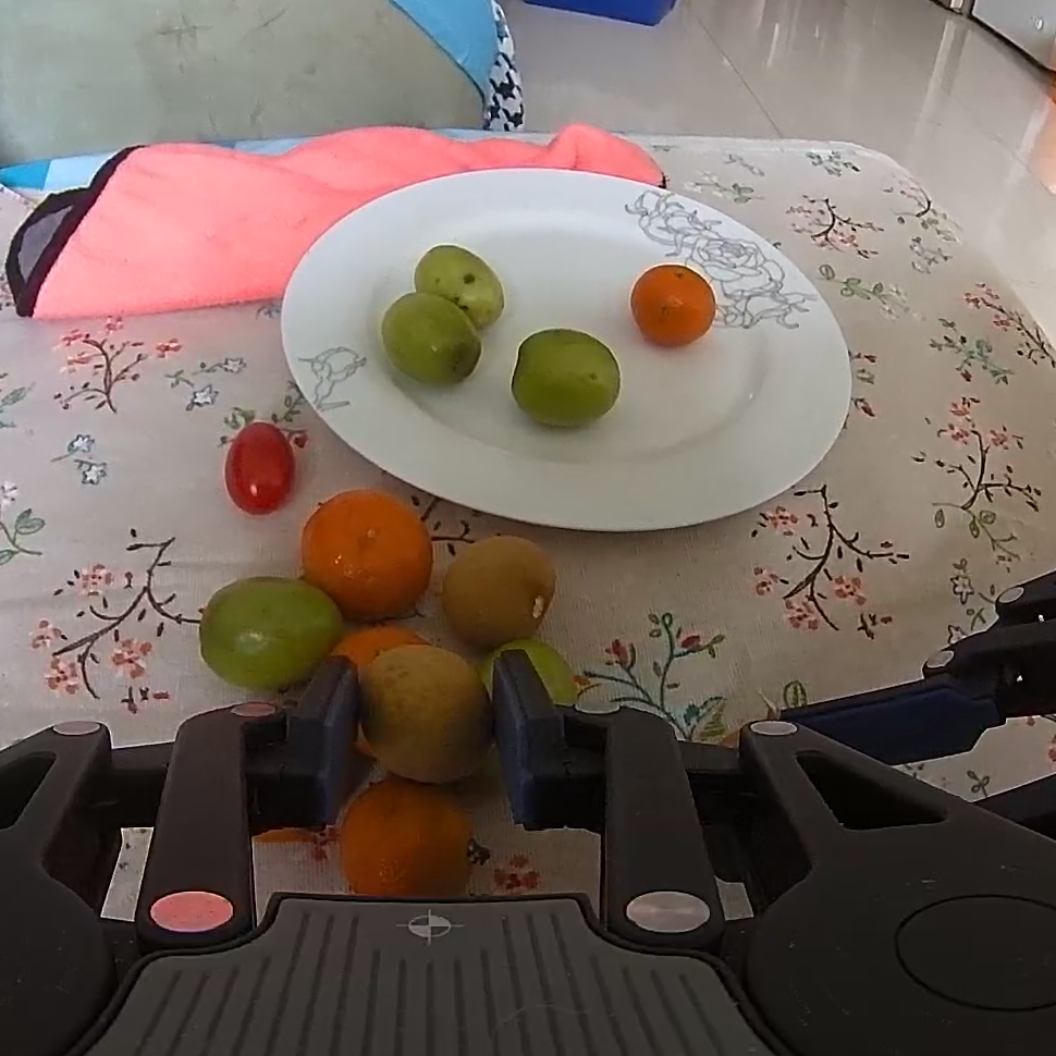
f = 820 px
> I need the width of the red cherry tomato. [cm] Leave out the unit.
2.1
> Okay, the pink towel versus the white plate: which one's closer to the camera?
white plate
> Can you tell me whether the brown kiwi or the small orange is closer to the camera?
brown kiwi
